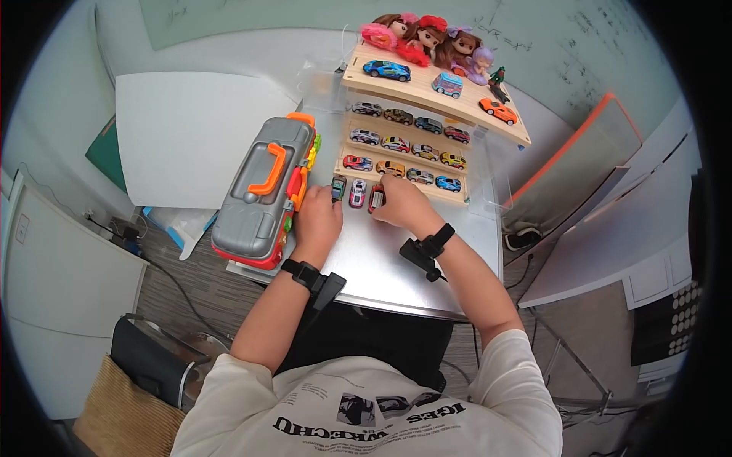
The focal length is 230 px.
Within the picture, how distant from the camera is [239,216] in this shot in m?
0.304

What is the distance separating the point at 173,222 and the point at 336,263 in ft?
4.018

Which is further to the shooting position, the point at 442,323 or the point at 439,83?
the point at 442,323

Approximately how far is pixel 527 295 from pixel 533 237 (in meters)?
0.412

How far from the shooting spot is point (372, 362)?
397mm

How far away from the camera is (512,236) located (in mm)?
1306

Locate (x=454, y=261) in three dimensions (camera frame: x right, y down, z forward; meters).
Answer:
(0.166, 0.053, 0.346)

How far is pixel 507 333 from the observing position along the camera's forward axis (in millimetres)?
274

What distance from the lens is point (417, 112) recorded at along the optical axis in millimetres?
556

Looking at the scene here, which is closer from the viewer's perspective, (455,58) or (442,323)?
(455,58)

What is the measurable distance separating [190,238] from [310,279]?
1114mm

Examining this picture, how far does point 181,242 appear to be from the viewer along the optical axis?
1084 mm

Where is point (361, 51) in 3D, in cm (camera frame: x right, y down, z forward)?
(1.8, -31.5, 32.9)

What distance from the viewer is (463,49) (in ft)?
0.960

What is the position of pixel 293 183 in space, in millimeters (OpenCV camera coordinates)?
(-90, -71, 356)

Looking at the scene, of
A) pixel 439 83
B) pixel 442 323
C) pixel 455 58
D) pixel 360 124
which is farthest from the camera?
pixel 360 124

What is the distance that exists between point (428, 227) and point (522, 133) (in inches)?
9.57

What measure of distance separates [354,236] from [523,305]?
1.413m

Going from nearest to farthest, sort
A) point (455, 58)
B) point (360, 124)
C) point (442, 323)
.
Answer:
point (455, 58), point (442, 323), point (360, 124)

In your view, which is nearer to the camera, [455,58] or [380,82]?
[380,82]

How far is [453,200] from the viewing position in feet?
1.694

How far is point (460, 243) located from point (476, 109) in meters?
0.220

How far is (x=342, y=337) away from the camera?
48.4cm
